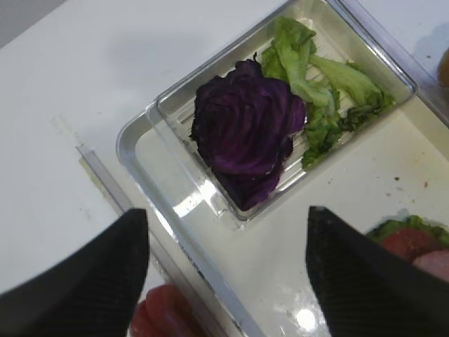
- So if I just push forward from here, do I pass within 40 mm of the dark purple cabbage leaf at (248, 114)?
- Yes
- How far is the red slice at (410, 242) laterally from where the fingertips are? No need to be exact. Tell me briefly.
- 155 mm right.
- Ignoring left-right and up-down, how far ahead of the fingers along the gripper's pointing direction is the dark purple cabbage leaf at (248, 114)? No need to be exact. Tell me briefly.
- Approximately 185 mm.
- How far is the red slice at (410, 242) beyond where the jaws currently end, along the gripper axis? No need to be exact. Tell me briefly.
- About 137 mm, forward only.
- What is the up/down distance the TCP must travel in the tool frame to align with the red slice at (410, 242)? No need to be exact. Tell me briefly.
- 105 mm down in the tool frame.
